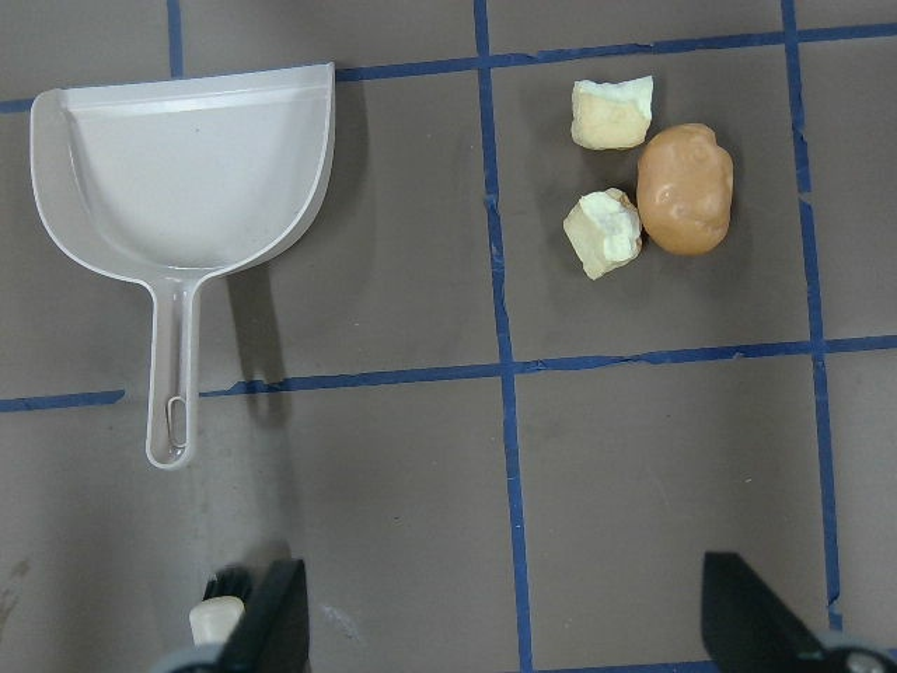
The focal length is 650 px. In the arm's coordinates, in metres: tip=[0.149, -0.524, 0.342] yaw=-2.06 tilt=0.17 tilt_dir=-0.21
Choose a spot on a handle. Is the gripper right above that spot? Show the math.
Handle: at (175, 297)
Spot straight below the gripper: (489, 440)
Offset right in the image: about -0.219 m
Offset up in the image: about 0.107 m
Image right, in the arm's axes = (cos(yaw), sin(yaw)) = (cos(-2.06), sin(-2.06)) = (-0.470, -0.883)
Image up, in the arm's axes = (-sin(yaw), cos(yaw)) = (0.883, -0.470)
Move = offset right * image right + offset up * image up = -0.219 * (-0.470, -0.883) + 0.107 * (0.883, -0.470) = (0.197, 0.143) m
Target = tip + move = (0.149, -0.524) + (0.197, 0.143) = (0.346, -0.381) m
Length of the move = sqrt(0.197^2 + 0.143^2) = 0.243 m
Lined up (within 0.02 m)? 0.243 >= 0.02, so no
